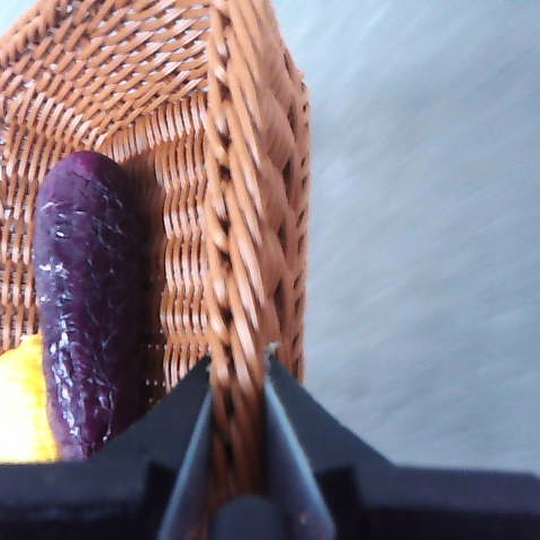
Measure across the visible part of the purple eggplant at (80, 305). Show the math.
Physical size ~ 4.5 cm
Edges: (37, 305), (150, 305)
Size in the image = 150 - 37 = 113 px
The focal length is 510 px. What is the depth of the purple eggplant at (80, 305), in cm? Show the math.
Depth = focal length * physical size / size in the image = 510 * 4.5 / 113 = 20.3 cm
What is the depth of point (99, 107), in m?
0.255
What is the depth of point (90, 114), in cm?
25.9
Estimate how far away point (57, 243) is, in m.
0.207
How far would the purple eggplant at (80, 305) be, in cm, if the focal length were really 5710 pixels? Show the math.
Depth = focal length * physical size / size in the image = 5710 * 4.5 / 113 = 227.4 cm
